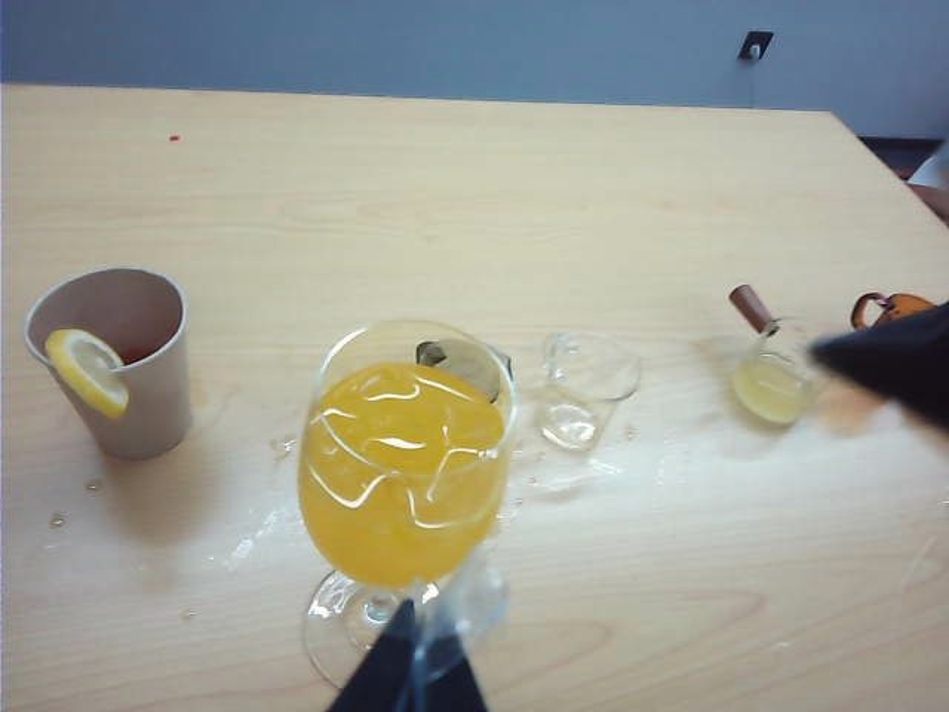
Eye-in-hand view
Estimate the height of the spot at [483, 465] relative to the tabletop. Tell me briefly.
Measured up from the tabletop, the spot at [483, 465] is at 7.1 in.
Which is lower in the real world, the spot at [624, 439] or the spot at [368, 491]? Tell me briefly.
The one that's lower is the spot at [624, 439].
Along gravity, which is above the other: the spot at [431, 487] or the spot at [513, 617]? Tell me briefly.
The one that's higher is the spot at [431, 487].
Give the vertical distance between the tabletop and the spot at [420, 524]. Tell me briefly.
Relative to the tabletop, the height of the spot at [420, 524] is 6.9 in.
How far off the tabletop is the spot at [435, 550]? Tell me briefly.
Relative to the tabletop, the height of the spot at [435, 550] is 6.4 in.
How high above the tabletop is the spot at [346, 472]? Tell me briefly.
The spot at [346, 472] is 7.1 in above the tabletop.
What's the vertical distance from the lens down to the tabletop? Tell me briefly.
The lens's height over the tabletop is 14.6 in.
